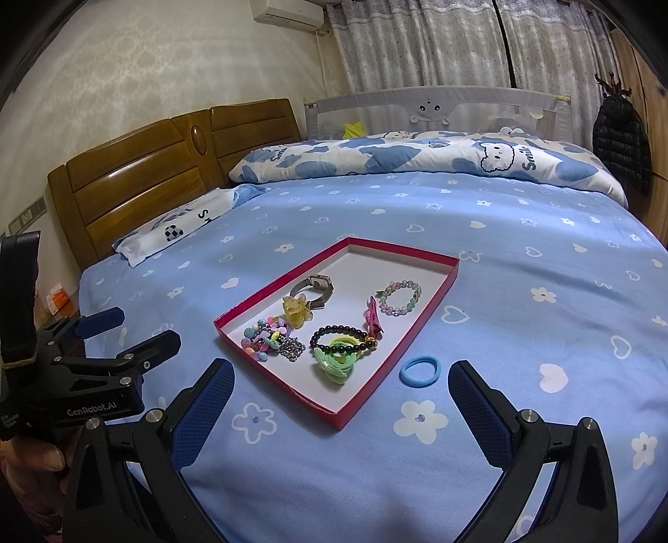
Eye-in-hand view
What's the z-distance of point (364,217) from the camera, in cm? 61.4 centimetres.
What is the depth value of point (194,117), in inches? 42.0 inches.
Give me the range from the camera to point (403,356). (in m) 0.249 metres.
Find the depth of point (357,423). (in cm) 19.3 centimetres.
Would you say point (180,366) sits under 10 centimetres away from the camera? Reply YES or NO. NO.
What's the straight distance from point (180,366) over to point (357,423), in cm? 23.6 centimetres.
